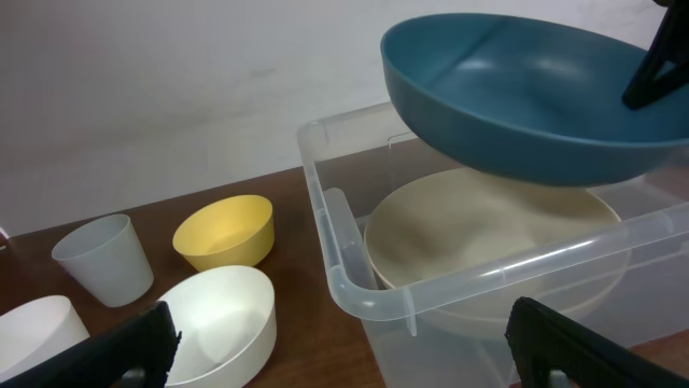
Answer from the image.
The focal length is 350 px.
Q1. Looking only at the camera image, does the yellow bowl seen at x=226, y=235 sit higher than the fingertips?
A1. Yes.

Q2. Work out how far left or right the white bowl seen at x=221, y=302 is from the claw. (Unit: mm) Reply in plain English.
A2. It comes to 121 millimeters to the left.

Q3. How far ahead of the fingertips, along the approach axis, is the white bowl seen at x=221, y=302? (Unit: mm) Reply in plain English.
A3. The white bowl seen at x=221, y=302: 187 millimeters.

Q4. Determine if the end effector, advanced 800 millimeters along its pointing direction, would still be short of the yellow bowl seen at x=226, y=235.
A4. no

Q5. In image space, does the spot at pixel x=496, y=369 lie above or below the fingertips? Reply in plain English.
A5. The spot at pixel x=496, y=369 appears below the fingertips in the image.

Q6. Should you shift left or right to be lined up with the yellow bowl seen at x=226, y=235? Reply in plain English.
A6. left

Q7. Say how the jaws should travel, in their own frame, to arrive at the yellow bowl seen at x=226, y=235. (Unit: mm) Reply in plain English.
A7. It's 153 millimeters to the left, 171 millimeters down and 306 millimeters forward in the gripper's frame.

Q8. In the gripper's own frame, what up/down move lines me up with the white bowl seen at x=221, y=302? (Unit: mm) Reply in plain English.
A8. The gripper's vertical error to the white bowl seen at x=221, y=302, expressed in its own frame, is 171 millimeters down.

